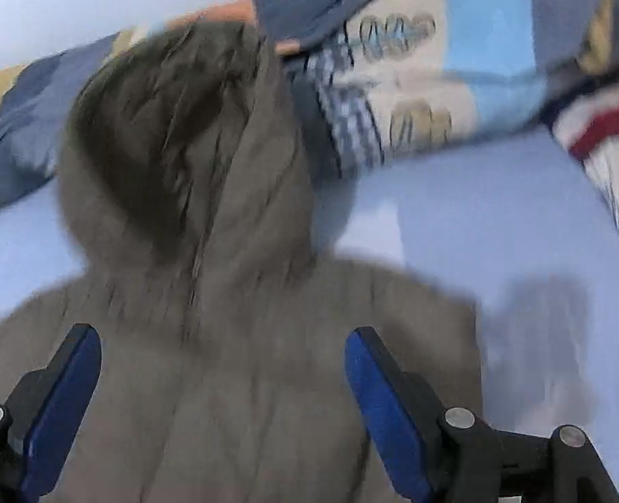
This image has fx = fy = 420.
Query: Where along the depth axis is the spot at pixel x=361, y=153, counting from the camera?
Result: About 50.6 cm.
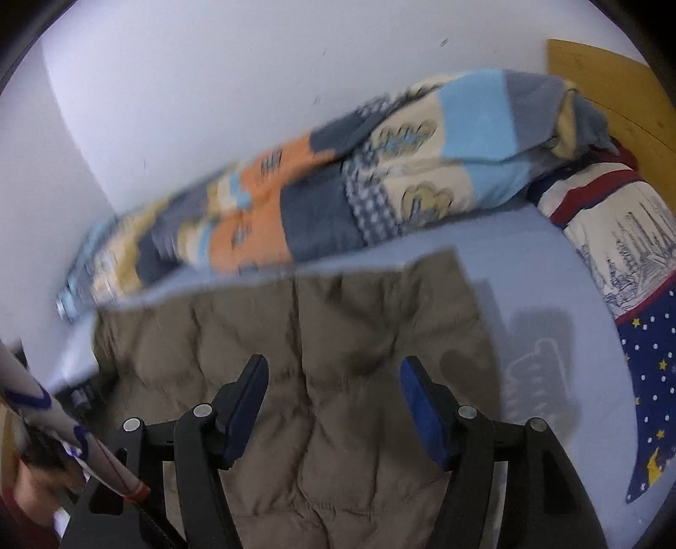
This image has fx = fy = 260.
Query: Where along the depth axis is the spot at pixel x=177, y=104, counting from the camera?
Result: About 60.1 cm.
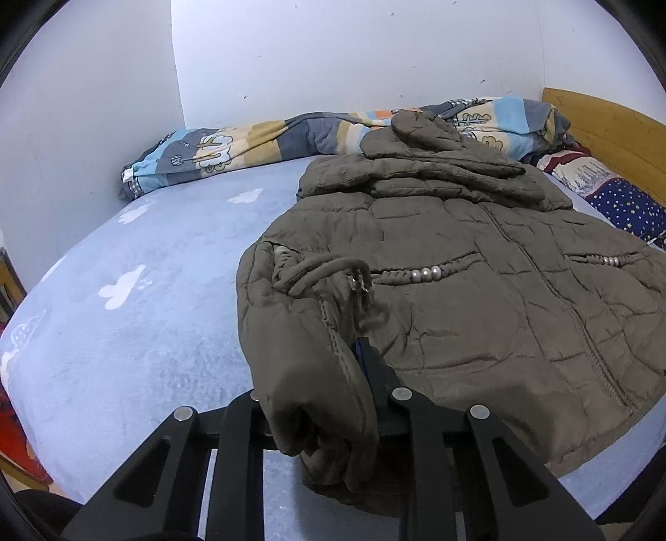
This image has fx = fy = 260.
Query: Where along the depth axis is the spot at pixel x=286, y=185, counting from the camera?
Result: About 50.5 cm.
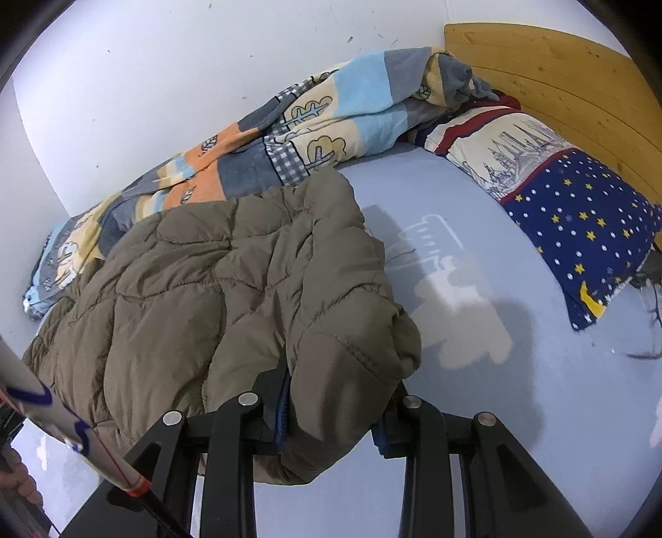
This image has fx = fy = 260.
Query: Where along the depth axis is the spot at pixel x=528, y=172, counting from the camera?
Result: About 30.6 cm.
